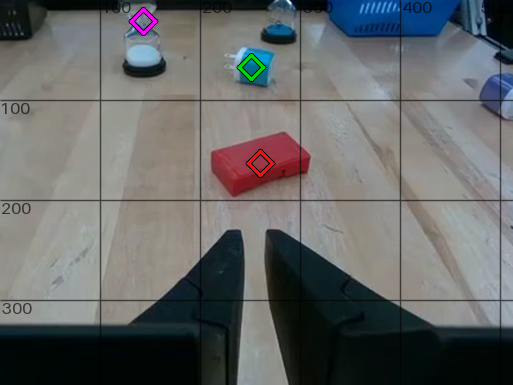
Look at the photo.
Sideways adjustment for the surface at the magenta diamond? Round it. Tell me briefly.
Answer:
Approximately 8 cm to the left.
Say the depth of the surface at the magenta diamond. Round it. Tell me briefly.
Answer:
It's 38 cm away.
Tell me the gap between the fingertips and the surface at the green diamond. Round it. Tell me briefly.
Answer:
About 29 cm.
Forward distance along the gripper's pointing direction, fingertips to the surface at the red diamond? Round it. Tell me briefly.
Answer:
15 cm forward.
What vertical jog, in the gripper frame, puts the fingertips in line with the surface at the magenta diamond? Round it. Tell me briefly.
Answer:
You need 7 cm up.
